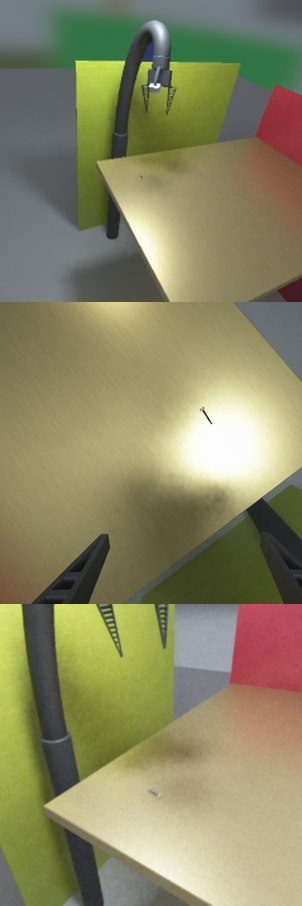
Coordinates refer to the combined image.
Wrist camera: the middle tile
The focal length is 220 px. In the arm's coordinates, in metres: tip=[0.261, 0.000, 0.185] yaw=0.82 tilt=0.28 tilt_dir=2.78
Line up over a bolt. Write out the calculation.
Bolt: at (205, 415)
Spot straight below the gripper: (200, 470)
Gap right in the image ≈ 0.010 m
Gap up in the image ≈ 0.097 m
Image right, in the arm's axes = (cos(yaw), sin(yaw)) = (cos(0.82), sin(0.82)) = (0.682, 0.731)
Image up, in the arm's axes = (-sin(yaw), cos(yaw)) = (-0.731, 0.682)
Move = gap right * image right + gap up * image up = 0.010 * (0.682, 0.731) + 0.097 * (-0.731, 0.682) = (-0.064, 0.073) m
Target = tip + move = (0.261, 0.000) + (-0.064, 0.073) = (0.197, 0.073) m
Distance to move = sqrt((-0.064)^2 + 0.073^2) = 0.097 m
Lined up before moving (within 0.02 m)? 0.097 >= 0.02, so no
